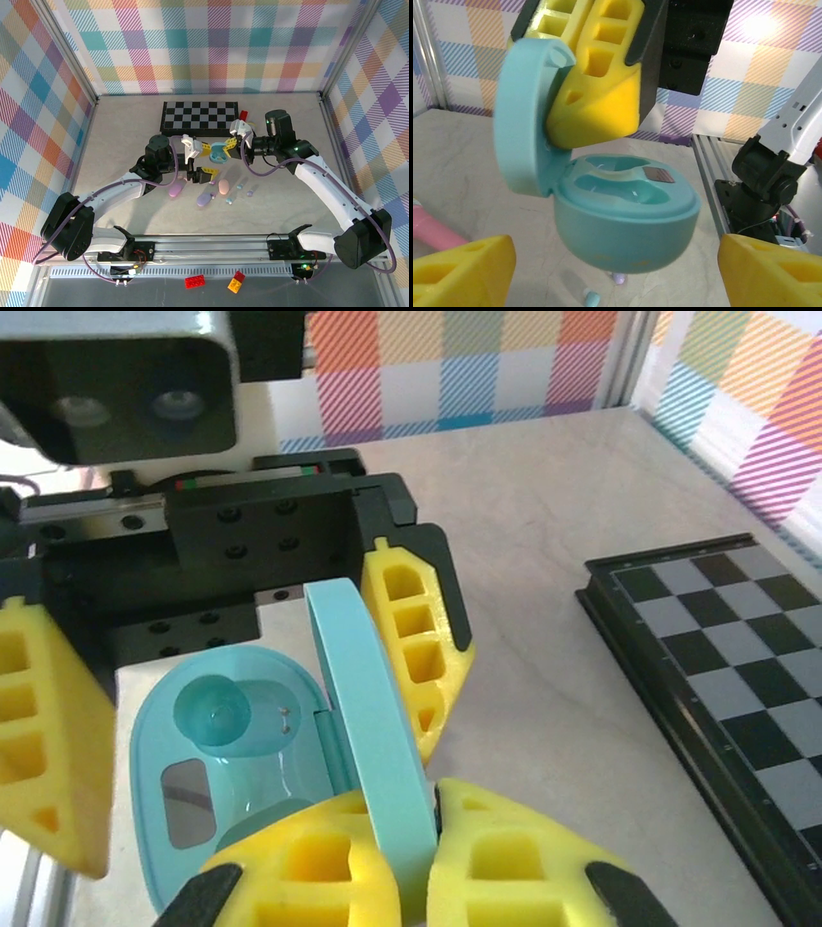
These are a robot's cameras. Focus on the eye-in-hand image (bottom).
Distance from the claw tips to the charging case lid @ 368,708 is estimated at 3.3 cm.
